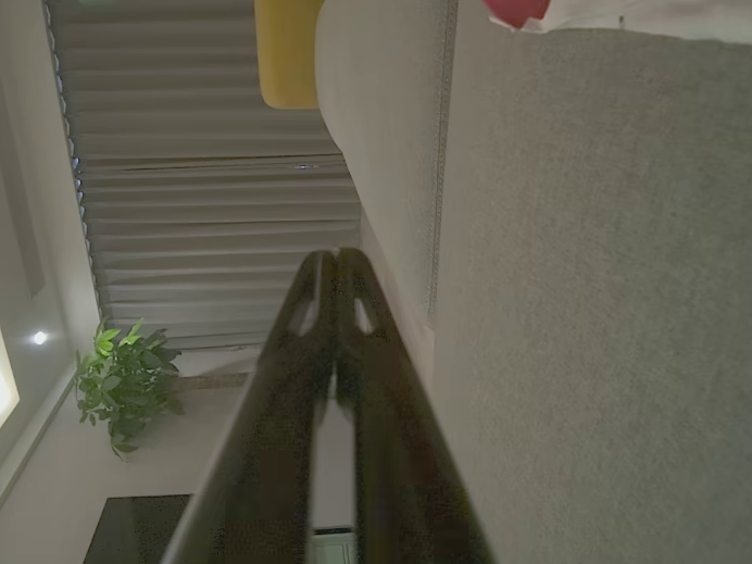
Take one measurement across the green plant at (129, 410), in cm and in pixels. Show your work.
Real size ≈ 72.7 cm
Opposite edges: (126, 335), (131, 451)
Apparent size = √((131 − 126)² + (451 − 335)²) = 116 px
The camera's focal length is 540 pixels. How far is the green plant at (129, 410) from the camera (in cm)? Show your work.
Depth = focal length × real size ÷ apparent size = 540 × 72.7 ÷ 116 = 338.4 cm
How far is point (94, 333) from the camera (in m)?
4.14
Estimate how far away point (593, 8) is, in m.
0.18
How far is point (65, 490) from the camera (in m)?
3.08
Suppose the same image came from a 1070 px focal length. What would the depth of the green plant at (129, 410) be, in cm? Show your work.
Depth = focal length × real size ÷ apparent size = 1070 × 72.7 ÷ 116 = 670.6 cm
